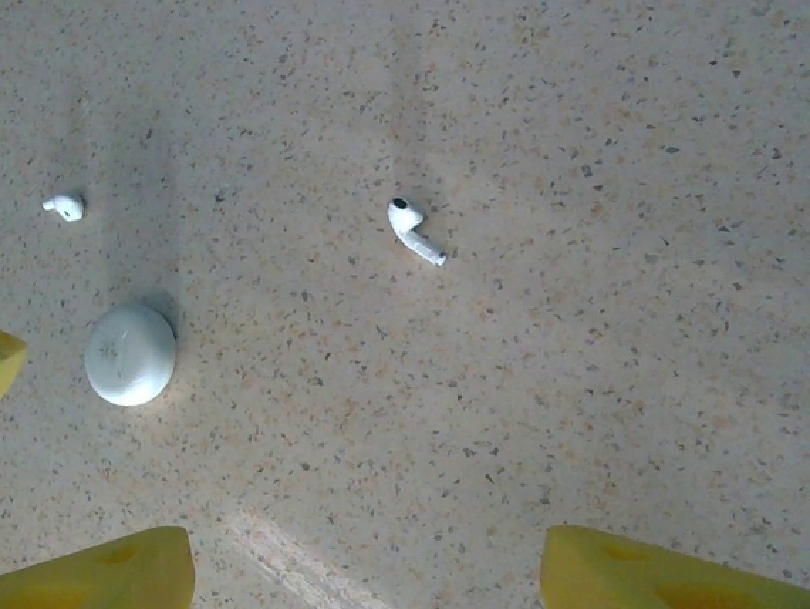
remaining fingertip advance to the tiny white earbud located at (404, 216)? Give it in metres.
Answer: 0.151 m
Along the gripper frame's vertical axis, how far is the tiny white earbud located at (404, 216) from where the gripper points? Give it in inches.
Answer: 0.8 in up
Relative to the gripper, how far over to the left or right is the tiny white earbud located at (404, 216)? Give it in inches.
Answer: 0.6 in to the right
